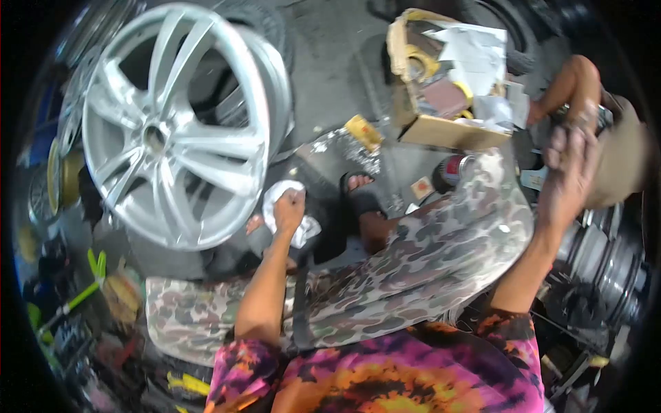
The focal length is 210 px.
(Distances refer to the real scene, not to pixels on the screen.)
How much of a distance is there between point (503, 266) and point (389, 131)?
541 millimetres

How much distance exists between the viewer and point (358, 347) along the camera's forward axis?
0.902 ft

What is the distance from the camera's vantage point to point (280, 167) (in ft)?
2.113

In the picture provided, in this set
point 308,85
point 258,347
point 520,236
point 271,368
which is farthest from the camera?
point 308,85

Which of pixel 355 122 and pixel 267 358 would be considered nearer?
pixel 267 358

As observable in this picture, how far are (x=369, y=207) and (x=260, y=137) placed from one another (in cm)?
41.3

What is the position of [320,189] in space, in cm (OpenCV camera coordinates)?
(-5.0, -7.9, 66.0)

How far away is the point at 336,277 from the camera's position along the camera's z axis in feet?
1.437

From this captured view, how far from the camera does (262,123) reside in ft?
0.904

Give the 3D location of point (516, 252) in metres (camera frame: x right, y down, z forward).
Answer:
(0.240, 0.051, 0.202)

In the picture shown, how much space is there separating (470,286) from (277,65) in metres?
0.601

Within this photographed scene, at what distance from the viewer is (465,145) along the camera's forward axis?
0.588m

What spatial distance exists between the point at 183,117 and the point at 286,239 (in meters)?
0.334

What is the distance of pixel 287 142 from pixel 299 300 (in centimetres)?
47.5

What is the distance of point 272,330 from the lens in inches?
12.21

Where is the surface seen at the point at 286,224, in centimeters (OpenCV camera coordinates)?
(-11.6, 2.3, 48.3)

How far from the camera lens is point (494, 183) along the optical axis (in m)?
0.227

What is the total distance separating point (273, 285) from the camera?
36.8 centimetres

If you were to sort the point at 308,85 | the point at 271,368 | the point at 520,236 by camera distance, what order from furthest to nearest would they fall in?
the point at 308,85 > the point at 271,368 > the point at 520,236

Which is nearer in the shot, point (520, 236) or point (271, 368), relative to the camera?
point (520, 236)

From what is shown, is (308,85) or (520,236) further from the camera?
(308,85)

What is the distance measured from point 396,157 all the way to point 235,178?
511 millimetres

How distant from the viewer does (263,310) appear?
12.70 inches
